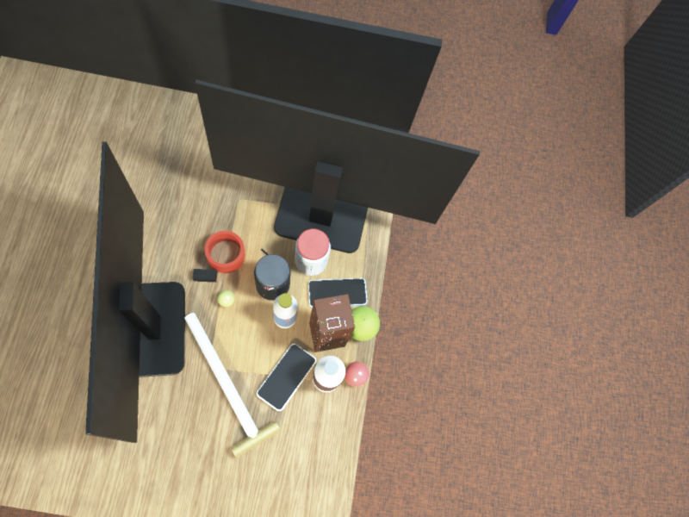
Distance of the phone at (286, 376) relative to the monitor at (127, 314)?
1.3ft

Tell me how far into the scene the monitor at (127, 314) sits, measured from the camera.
3.7ft

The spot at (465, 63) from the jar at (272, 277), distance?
5.3ft

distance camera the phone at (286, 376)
4.5ft

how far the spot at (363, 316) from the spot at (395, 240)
2.9ft

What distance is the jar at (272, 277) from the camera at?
4.4ft

